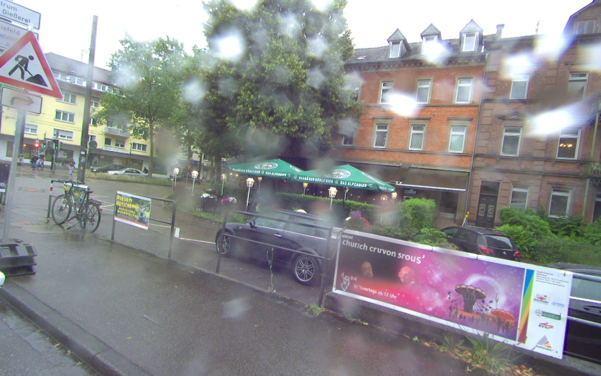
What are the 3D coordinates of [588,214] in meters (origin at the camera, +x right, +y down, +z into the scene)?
(17.49, 1.52, 19.12)

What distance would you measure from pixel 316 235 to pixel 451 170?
1940 centimetres

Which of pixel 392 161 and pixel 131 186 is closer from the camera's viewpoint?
pixel 392 161

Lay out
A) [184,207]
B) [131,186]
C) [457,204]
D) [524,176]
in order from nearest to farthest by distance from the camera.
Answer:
1. [184,207]
2. [524,176]
3. [457,204]
4. [131,186]

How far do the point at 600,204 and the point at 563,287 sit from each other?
75.5ft

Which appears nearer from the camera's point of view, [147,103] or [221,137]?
[221,137]

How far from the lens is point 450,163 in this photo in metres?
23.0

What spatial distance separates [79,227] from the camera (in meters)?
7.88

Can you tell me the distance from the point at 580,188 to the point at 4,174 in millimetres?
28027

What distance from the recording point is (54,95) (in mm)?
4228

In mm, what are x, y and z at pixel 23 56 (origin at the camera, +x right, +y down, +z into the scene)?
(-3432, -1567, 3930)

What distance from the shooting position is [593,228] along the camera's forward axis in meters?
17.6

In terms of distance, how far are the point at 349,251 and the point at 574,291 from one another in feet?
14.5

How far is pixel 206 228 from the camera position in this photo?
12782 mm

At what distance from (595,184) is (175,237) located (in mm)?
23631

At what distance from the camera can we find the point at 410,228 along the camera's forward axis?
12.5 metres

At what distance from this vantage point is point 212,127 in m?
21.8

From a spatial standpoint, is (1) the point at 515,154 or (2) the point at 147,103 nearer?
(1) the point at 515,154

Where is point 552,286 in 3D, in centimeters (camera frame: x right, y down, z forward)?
(244, 92, 302)

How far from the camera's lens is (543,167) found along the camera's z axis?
798 inches

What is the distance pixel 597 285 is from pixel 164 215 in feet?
49.5

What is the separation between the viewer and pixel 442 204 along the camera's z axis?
78.1 ft

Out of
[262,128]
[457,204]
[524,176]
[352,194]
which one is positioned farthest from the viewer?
[352,194]
